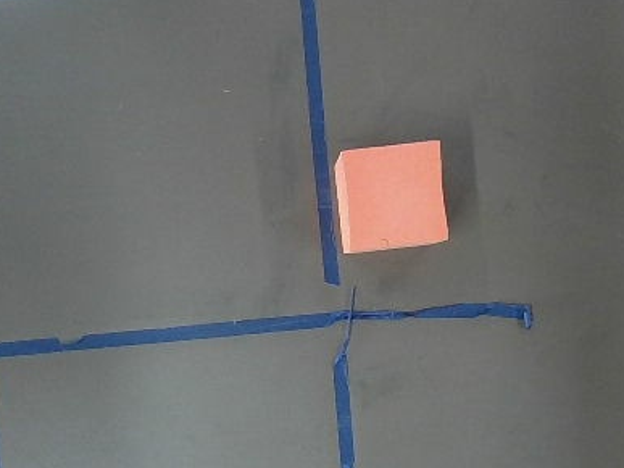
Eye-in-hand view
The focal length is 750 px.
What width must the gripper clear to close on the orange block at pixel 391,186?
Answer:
6.3cm.
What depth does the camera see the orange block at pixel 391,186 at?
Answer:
45.4cm.
